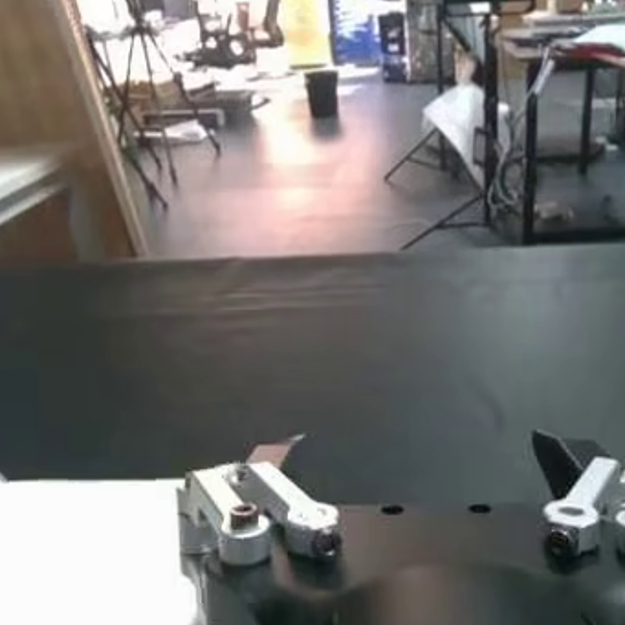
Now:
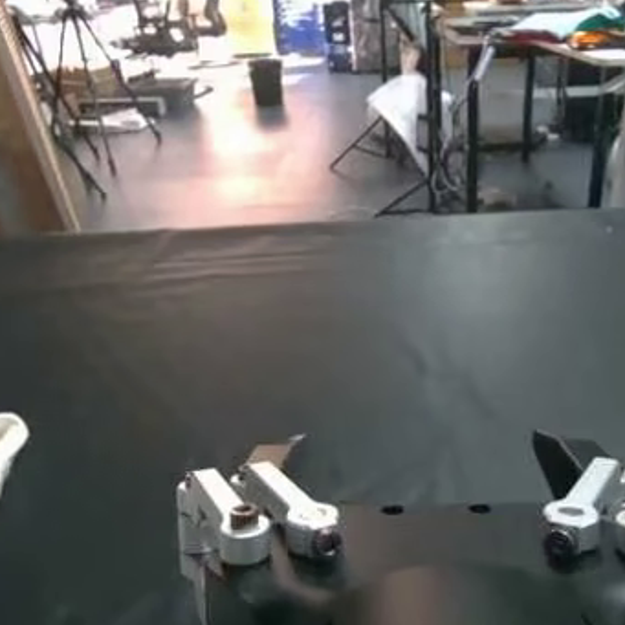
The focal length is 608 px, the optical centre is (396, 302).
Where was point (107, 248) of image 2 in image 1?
[178, 276]
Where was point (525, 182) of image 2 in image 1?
[582, 195]
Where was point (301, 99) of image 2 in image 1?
[356, 110]
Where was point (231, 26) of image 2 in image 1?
[289, 38]
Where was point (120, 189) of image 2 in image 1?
[180, 200]
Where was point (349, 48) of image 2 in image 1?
[403, 58]
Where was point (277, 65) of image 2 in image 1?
[333, 76]
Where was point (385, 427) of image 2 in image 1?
[466, 484]
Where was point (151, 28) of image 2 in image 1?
[212, 41]
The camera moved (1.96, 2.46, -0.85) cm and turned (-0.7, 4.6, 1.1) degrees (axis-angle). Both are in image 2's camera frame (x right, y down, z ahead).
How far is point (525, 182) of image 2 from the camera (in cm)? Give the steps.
Same point in image 1: (582, 195)
Lens distortion: small
Without the rotation = (582, 195) rotated by (0.7, -4.6, -1.1) degrees = (528, 187)
Parallax in y = 187 − 182 = 5 px, too small to triangulate
Estimated depth ≈ 301.4 cm
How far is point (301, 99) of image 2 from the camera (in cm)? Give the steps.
Same point in image 1: (356, 110)
Lens distortion: small
Without the rotation = (356, 110) rotated by (0.7, -4.6, -1.1) degrees = (303, 101)
Parallax in x = 303 − 301 = 2 px, too small to triangulate
Estimated depth ≈ 508.6 cm
